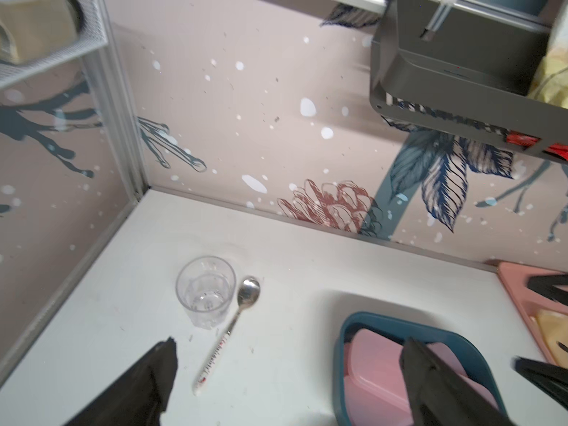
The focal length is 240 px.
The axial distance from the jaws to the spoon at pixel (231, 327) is 22 cm.
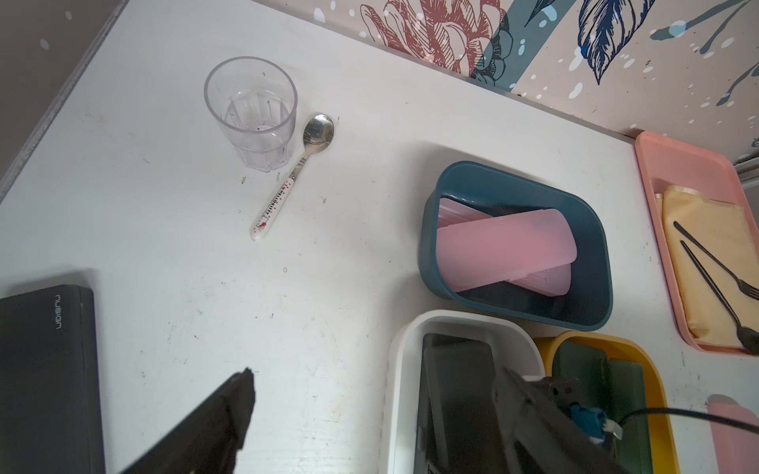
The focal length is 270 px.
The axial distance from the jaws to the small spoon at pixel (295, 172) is 27 cm.
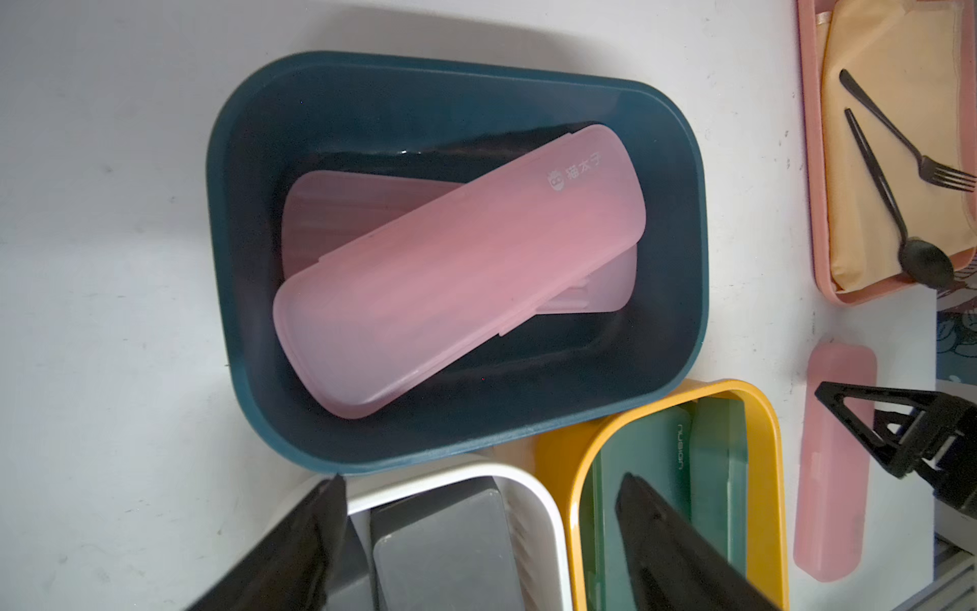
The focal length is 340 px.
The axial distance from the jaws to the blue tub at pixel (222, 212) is 7 cm.
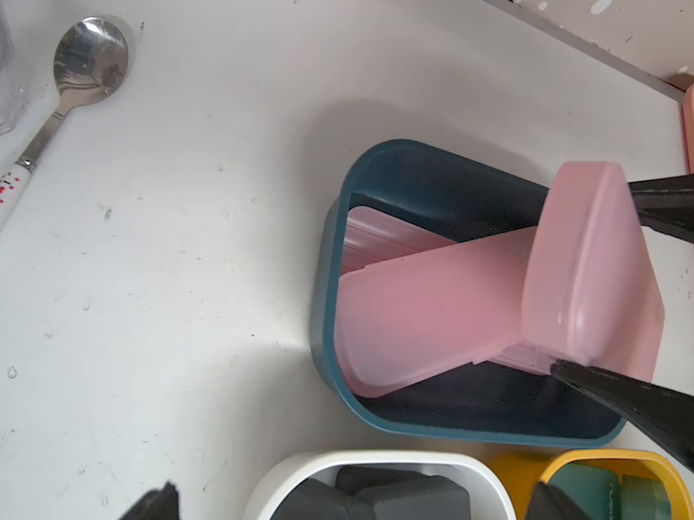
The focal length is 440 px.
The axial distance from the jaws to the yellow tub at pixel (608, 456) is 15 cm.
